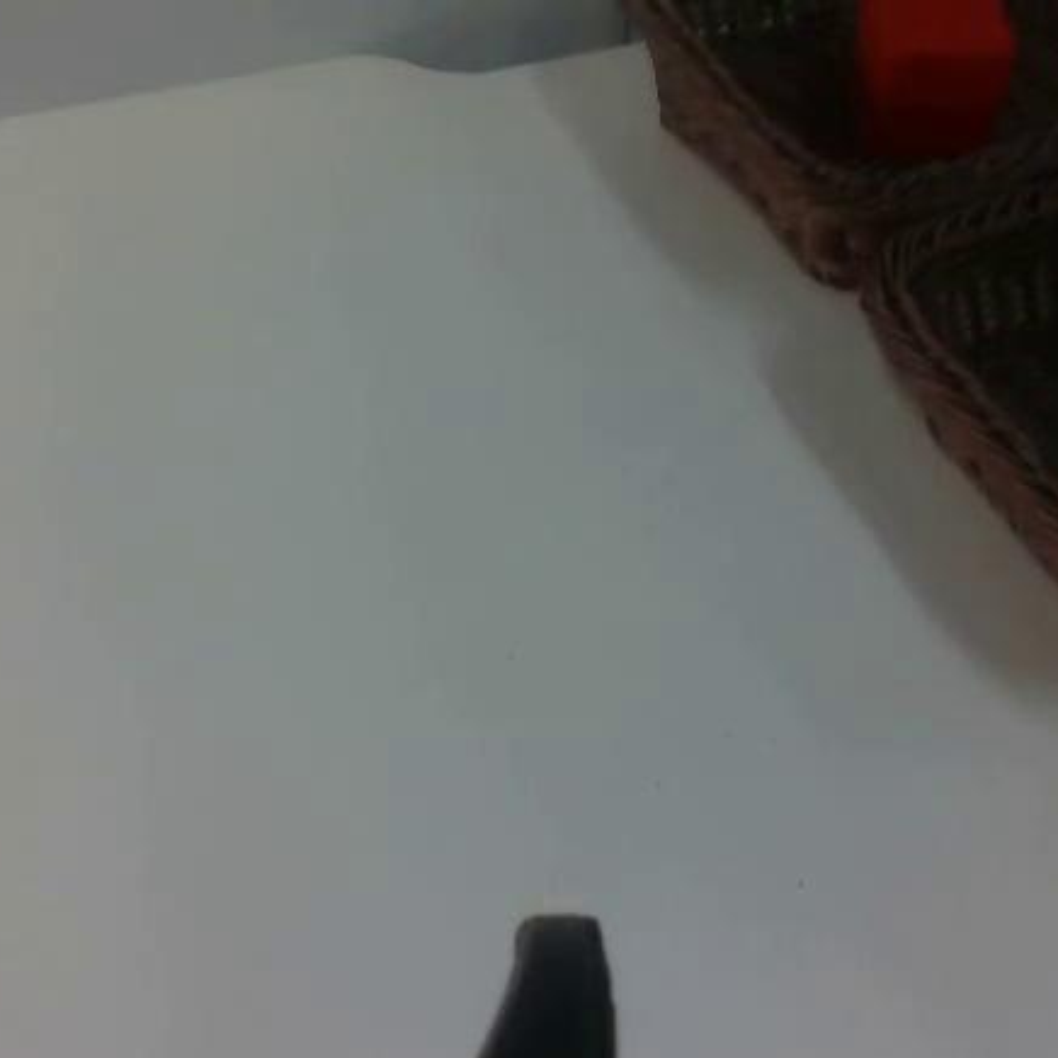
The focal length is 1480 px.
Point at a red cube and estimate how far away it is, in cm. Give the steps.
Position in the image: (933, 74)
Edge pixels: (860, 80), (1010, 80)
Size in the image = 1010 - 860 = 150 px
True size ≈ 5.6 cm
Distance from the camera = focal length × true size / size in the image = 1480 × 5.6 / 150 = 55.3 cm
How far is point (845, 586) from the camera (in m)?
0.516
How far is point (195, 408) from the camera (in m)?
0.566
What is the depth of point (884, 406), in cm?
56.3
